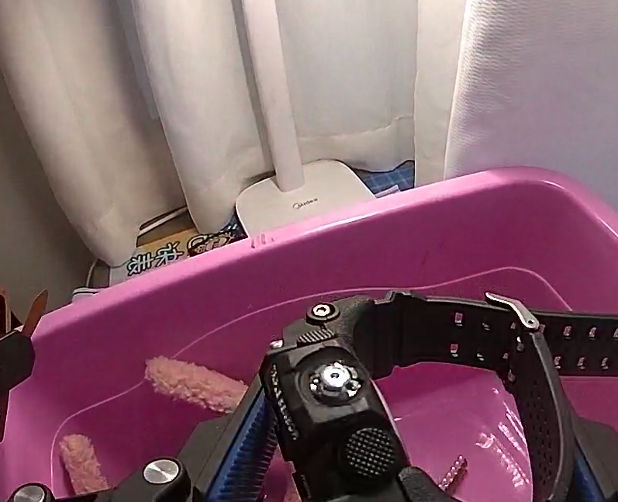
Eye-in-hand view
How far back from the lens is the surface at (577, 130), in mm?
Roughly 208 mm
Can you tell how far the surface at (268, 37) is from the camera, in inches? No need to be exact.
Roughly 16 in
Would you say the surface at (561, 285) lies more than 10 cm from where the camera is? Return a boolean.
True
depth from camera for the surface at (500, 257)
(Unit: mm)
Roughly 265 mm
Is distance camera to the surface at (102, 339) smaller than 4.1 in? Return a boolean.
False
